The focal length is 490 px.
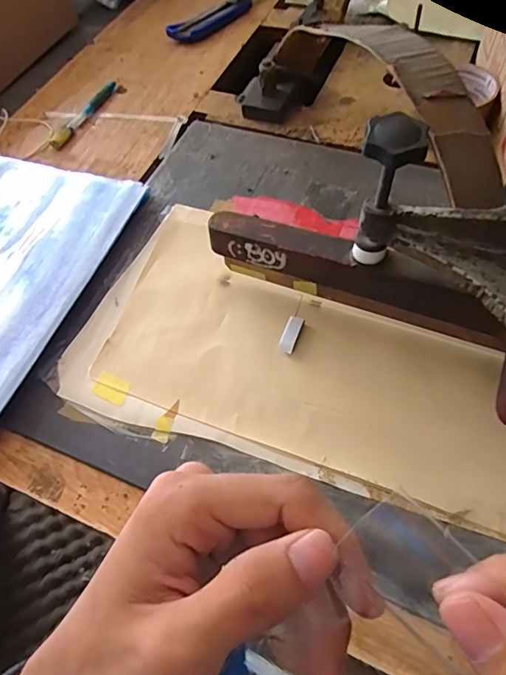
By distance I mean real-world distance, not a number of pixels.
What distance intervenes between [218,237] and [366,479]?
0.694 ft

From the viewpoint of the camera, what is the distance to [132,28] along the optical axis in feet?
2.377

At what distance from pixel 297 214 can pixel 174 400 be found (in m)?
0.224

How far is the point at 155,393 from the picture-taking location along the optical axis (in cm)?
37.9

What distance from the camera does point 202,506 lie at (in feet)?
0.511

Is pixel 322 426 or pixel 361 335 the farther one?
pixel 361 335

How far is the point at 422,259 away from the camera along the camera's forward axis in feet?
1.003

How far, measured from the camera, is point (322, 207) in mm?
484

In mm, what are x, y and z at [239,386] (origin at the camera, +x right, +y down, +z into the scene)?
(-11, 38, 377)

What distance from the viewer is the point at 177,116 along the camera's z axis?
587 millimetres

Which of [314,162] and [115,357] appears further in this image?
[314,162]

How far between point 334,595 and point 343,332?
0.259 m

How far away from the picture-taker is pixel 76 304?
1.393ft

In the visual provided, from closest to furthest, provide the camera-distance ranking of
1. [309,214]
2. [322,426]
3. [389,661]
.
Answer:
[389,661] < [322,426] < [309,214]

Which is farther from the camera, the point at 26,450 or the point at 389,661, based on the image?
the point at 26,450

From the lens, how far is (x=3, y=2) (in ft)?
2.024

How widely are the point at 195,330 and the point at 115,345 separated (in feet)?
0.224

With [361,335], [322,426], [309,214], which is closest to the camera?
[322,426]

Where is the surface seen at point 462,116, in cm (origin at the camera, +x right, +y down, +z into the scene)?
(15.5, -16.3, 36.1)

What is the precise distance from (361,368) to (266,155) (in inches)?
10.88

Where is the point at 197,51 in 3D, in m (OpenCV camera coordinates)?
(-0.078, -0.399, 0.674)

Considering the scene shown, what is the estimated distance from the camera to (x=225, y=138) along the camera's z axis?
55.7cm

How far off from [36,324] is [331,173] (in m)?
0.326
